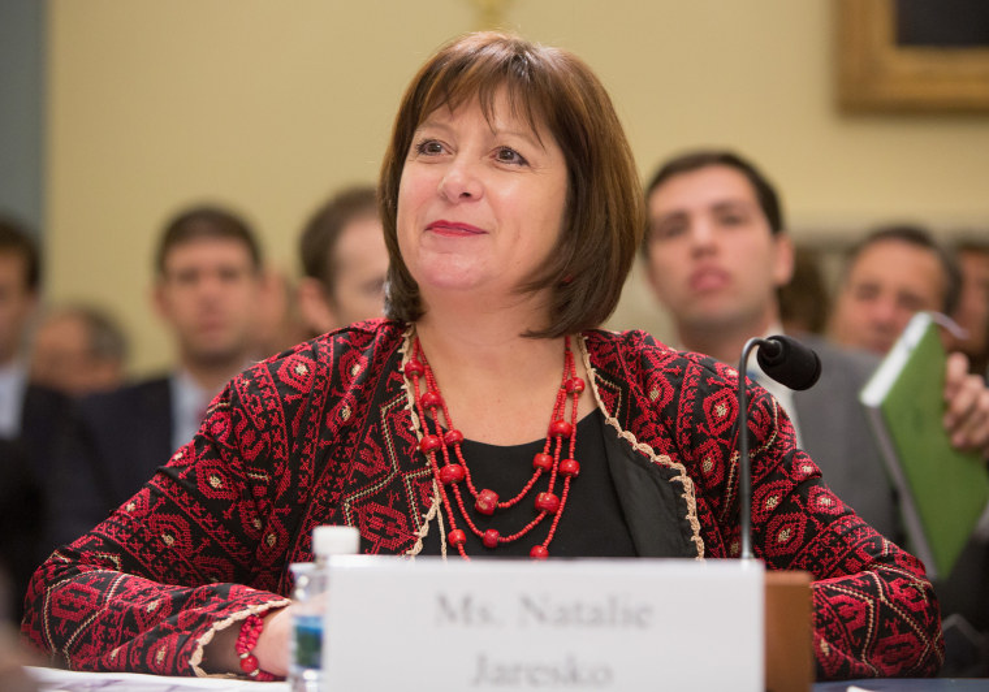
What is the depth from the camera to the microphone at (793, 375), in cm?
311.9
